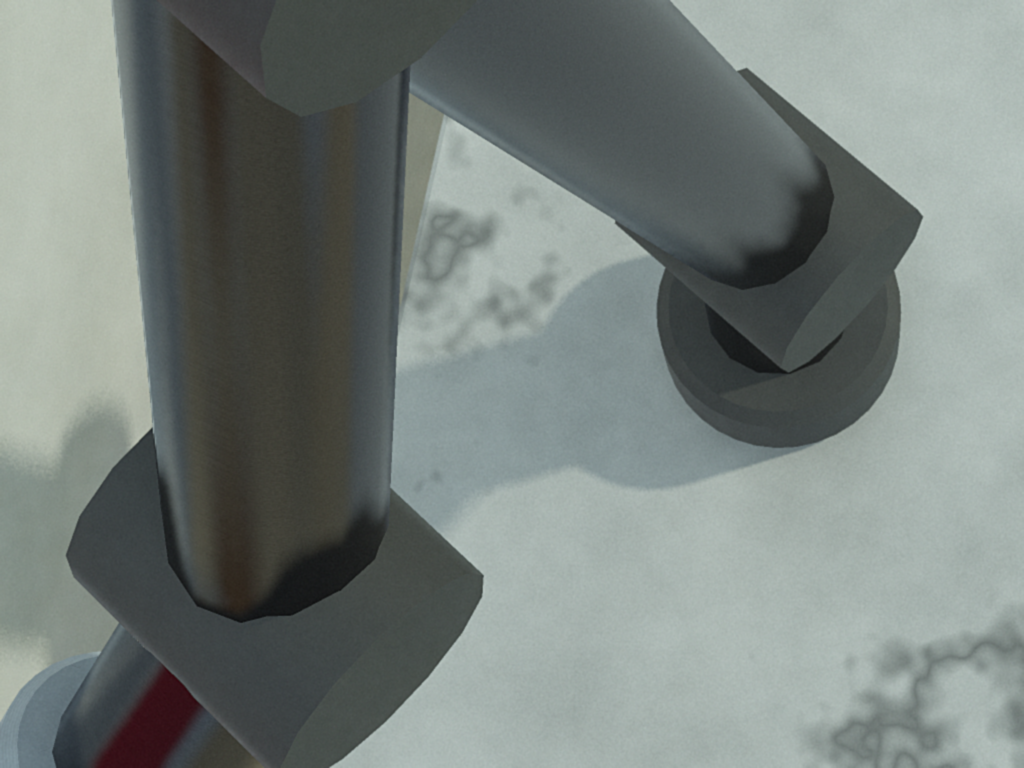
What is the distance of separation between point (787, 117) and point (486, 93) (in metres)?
0.268

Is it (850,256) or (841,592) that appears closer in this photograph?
(850,256)

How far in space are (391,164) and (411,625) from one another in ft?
0.421

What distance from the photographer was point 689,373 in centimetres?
76.1

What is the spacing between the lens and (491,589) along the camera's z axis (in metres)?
0.787

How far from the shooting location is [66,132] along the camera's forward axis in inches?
30.14

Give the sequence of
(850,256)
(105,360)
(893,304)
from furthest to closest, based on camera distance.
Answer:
(105,360)
(893,304)
(850,256)

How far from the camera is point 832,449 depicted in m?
0.784

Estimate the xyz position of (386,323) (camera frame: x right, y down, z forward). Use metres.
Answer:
(-0.020, -0.010, 0.415)

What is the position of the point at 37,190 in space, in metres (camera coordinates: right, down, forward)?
(-0.140, -0.057, 0.751)

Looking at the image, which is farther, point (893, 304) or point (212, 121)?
point (893, 304)

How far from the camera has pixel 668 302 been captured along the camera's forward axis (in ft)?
2.515

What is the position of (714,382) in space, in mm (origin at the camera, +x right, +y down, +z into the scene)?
(60, 0, 758)

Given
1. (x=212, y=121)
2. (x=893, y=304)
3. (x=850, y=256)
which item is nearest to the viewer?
(x=212, y=121)

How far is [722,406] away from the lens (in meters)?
0.758

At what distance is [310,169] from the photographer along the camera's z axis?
363 millimetres

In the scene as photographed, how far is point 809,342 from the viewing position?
2.223ft

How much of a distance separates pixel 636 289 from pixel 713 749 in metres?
0.147

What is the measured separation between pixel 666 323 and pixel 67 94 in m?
0.193

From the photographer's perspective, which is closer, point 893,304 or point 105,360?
point 893,304

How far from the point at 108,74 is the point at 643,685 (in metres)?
0.252

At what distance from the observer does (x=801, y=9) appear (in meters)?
0.822

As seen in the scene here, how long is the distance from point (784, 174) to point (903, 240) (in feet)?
0.329
